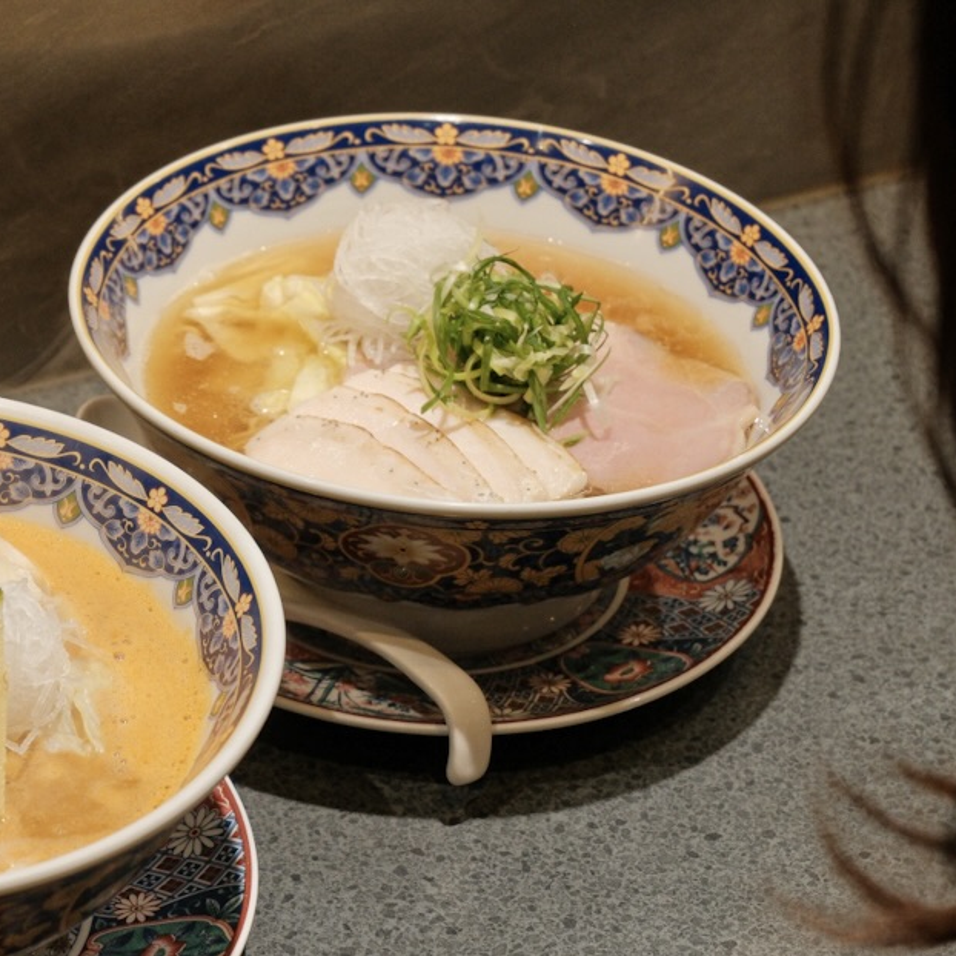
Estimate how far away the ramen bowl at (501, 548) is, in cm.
102.8
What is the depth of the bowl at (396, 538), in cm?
102.8
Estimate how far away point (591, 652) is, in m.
1.042
